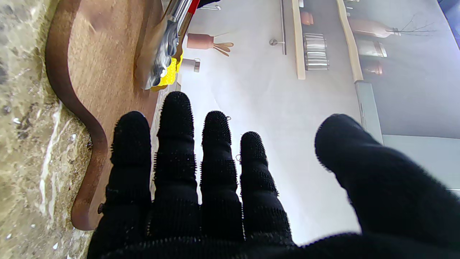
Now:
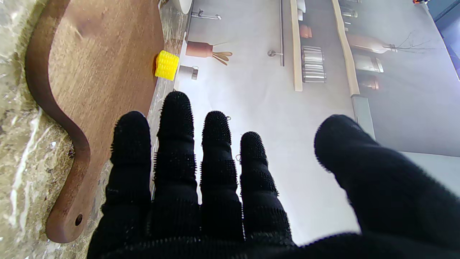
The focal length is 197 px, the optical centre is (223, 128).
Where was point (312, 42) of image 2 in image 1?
[314, 29]
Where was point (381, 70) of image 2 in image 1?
[385, 55]
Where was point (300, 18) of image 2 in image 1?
[301, 5]
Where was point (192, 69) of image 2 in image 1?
[193, 62]
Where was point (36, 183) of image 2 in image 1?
[60, 174]
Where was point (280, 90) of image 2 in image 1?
[283, 79]
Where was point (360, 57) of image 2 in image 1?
[363, 42]
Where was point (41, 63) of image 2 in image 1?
[61, 57]
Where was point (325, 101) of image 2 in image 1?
[328, 88]
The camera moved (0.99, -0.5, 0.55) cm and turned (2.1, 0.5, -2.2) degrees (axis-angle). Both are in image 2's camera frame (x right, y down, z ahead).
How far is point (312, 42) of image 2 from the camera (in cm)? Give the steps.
In image 1: (314, 29)
Lens distortion: small
Without the rotation = (314, 29) rotated by (-2.1, -0.5, 2.2) degrees = (314, 42)
Disparity in x = 314 - 312 = 2 px, too small to triangulate
Depth: about 75.7 cm
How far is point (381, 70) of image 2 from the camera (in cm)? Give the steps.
In image 1: (385, 55)
Lens distortion: small
Without the rotation = (385, 55) rotated by (-2.1, -0.5, 2.2) degrees = (383, 70)
Disparity in x = 383 - 381 = 2 px, too small to triangulate
Depth: about 72.2 cm
